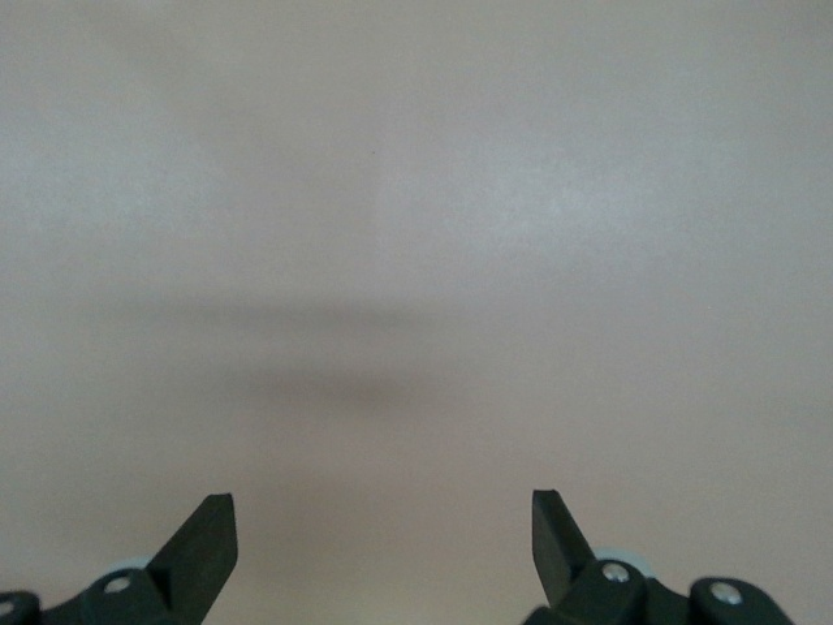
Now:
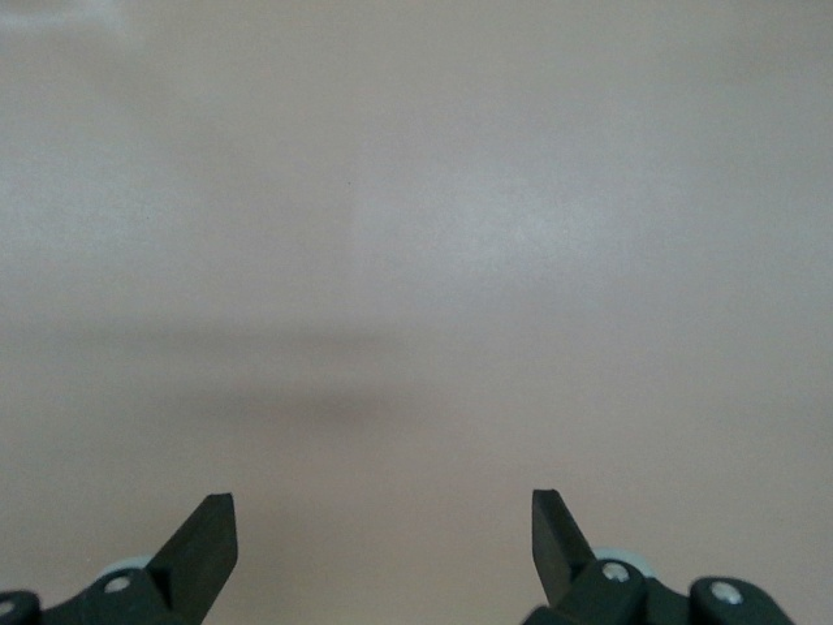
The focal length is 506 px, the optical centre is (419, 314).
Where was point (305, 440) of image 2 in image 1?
[326, 418]
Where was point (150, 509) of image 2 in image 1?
[173, 481]
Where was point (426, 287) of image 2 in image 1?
[453, 262]
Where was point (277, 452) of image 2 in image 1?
[298, 429]
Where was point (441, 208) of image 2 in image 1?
[471, 179]
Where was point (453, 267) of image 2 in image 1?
[482, 242]
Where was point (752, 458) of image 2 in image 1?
[805, 455]
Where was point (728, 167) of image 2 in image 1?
[791, 133]
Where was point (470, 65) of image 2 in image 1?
[504, 23]
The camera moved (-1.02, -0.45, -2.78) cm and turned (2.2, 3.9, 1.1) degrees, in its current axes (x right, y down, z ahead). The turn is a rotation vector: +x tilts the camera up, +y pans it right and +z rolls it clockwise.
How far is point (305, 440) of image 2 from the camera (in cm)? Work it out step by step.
In image 1: (326, 418)
Lens distortion: small
With the camera's turn undone = (326, 418) rotated by (-2.2, -3.9, -1.1) degrees = (291, 442)
Disparity in x = 291 − 305 = -14 px
Pixels from centre = 291 − 419 = -128 px
Depth = (focal length × move right − pixels from centre × move ahead) ÷ disparity = (506 × (-1.02) − (-128) × (-2.78)) ÷ (-14) = (-516.12 − 355.84) ÷ (-14) = -871.96 ÷ (-14) = 62.3 cm
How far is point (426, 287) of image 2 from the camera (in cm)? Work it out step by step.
In image 1: (453, 262)
Lens distortion: small
With the camera's turn undone = (453, 262) rotated by (-2.2, -3.9, -1.1) degrees = (418, 281)
Disparity in x = 418 − 426 = -8 px, too small to triangulate
Depth by eye ≈ 61.1 cm
